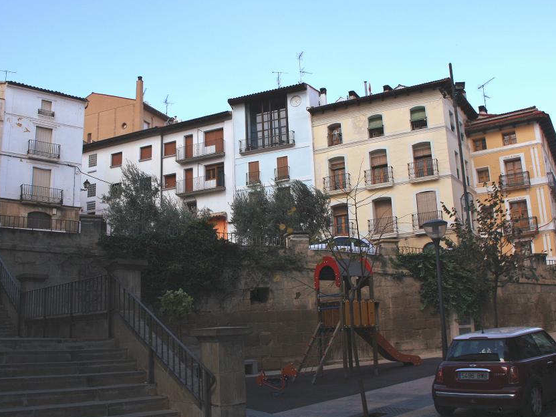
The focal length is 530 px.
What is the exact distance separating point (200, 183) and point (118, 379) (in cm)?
3108

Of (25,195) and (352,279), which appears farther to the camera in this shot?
(25,195)

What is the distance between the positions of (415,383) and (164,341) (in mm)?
7192

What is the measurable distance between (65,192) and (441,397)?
31399 mm

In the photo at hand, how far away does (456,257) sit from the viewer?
61.5ft

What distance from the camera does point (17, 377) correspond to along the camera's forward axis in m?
7.19

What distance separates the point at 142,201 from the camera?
31.4 metres

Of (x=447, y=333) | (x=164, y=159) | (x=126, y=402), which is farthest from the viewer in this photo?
(x=164, y=159)

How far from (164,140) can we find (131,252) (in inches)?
977

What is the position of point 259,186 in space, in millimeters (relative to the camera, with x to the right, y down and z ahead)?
(-1195, -1440, 34114)

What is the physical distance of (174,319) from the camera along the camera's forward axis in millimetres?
16395

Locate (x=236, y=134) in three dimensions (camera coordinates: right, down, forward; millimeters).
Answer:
(-3009, -5298, 37985)

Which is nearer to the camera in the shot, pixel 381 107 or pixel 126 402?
pixel 126 402

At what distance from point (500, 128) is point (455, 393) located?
3309 cm

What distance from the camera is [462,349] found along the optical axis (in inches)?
356

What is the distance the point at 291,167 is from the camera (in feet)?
120

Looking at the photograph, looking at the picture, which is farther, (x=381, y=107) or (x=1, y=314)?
(x=381, y=107)

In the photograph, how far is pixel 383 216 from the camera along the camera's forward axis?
1334 inches

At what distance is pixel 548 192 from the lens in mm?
36162

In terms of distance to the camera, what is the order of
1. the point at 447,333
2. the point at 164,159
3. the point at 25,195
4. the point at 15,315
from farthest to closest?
1. the point at 164,159
2. the point at 25,195
3. the point at 447,333
4. the point at 15,315

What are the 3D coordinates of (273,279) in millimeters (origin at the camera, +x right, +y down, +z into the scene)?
(-163, 2523, 18988)

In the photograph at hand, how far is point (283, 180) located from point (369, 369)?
20.7 metres

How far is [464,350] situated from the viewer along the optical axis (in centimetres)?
899
